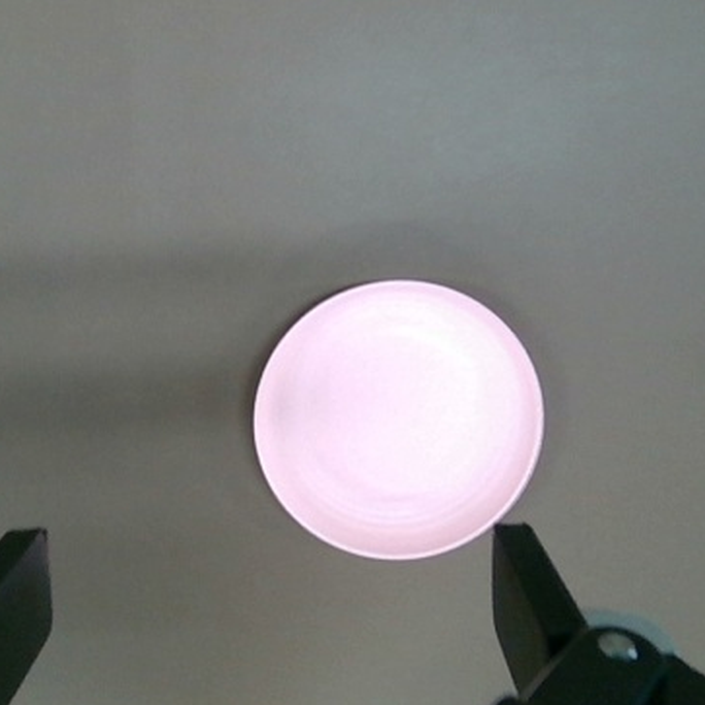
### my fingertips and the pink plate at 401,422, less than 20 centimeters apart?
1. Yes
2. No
2. No

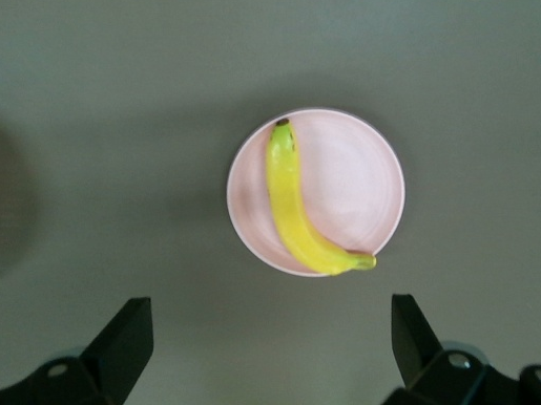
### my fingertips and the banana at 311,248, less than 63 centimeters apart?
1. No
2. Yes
2. Yes

